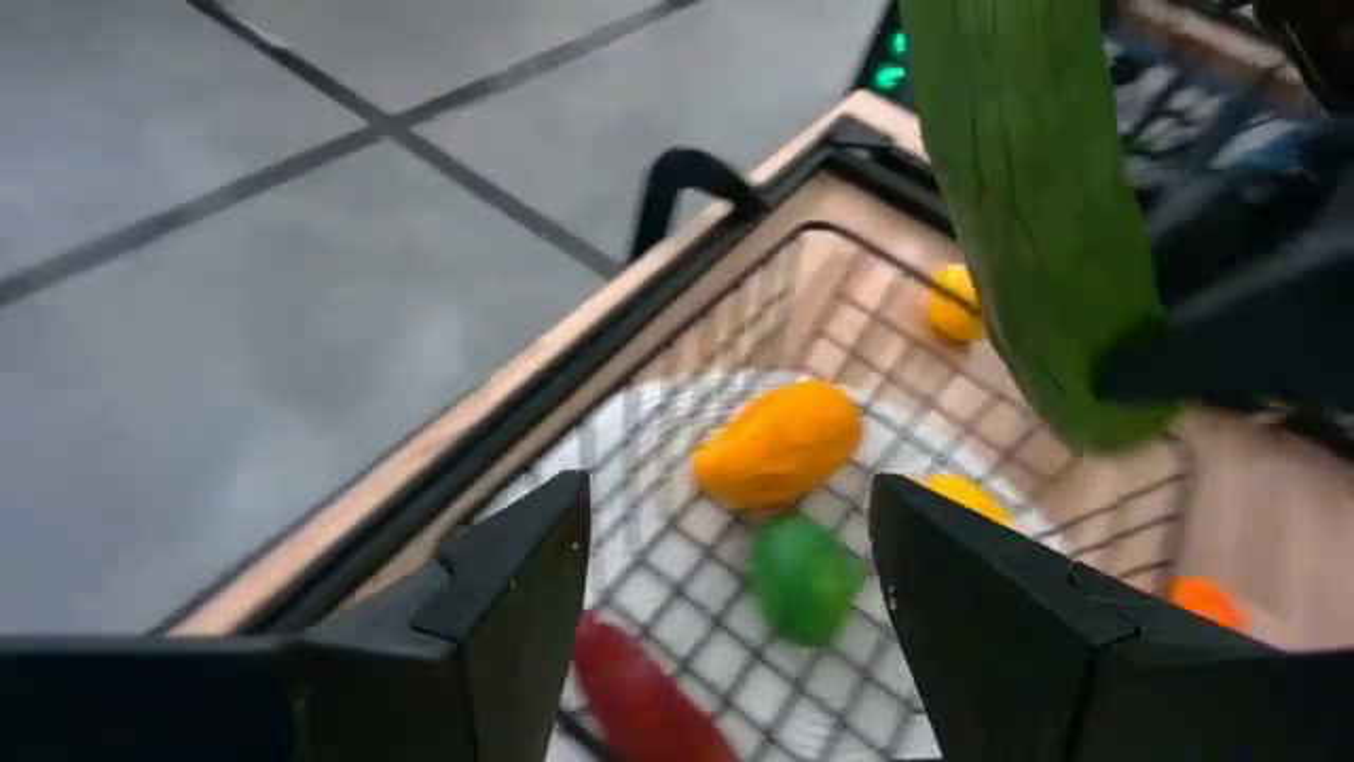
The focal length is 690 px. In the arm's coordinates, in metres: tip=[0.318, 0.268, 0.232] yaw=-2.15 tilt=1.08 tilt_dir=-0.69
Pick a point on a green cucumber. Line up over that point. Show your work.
Green cucumber: at (1012, 87)
Where the gripper would land: below the picture
Error right in the picture ≈ 0.061 m
Error up in the picture ≈ 0.098 m
Picture right, in the arm's axes = (cos(yaw), sin(yaw)) = (cos(-2.15), sin(-2.15)) = (-0.547, -0.837)
Picture up, in the arm's axes = (-sin(yaw), cos(yaw)) = (0.837, -0.547)
Move = error right × picture right + error up × picture up = 0.061 × (-0.547, -0.837) + 0.098 × (0.837, -0.547) = (0.049, -0.105) m
Target = tip + move = (0.318, 0.268) + (0.049, -0.105) = (0.367, 0.163) m
Length of the move = √(0.049² + (-0.105)²) = 0.116 m
Lined up before moving (within 0.02 m)? 0.116 ≥ 0.02, so no
